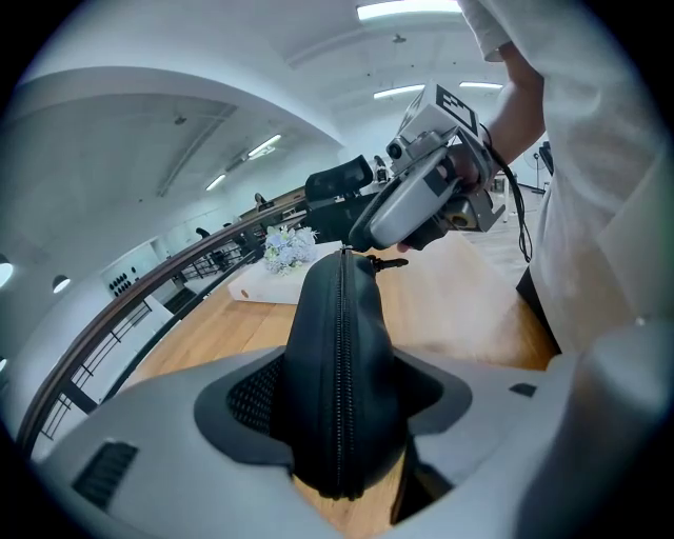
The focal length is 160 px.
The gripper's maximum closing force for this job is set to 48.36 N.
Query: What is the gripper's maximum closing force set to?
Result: The maximum closing force is set to 48.36 N.
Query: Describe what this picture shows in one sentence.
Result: A gripper holds a black zippered case above a wooden table while a person in a white shirt holds a second gripper device nearby, in a white room with ceiling lights.
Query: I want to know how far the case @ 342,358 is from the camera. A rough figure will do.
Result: ~7 cm
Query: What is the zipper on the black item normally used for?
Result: Opening and closing it
